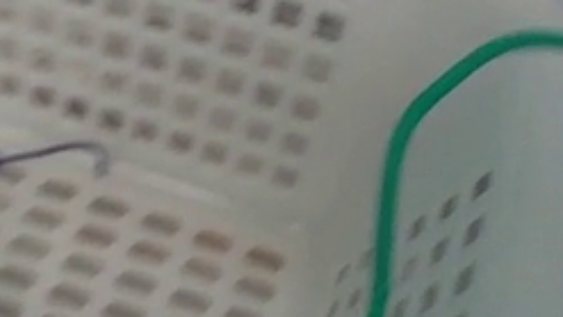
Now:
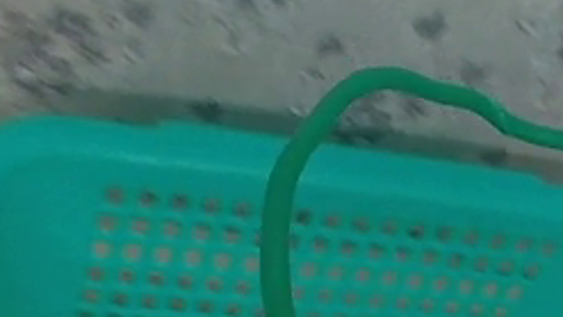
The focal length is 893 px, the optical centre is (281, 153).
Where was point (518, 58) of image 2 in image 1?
out of view
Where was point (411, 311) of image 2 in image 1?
out of view
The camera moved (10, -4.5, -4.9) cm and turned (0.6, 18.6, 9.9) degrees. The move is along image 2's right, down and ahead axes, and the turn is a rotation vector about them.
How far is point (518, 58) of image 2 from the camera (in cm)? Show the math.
In image 1: out of view, so can't triangulate
Depth by eye ≈ 29.9 cm
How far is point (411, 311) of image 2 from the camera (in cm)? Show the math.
In image 1: out of view, so can't triangulate
Depth by eye ≈ 35.1 cm
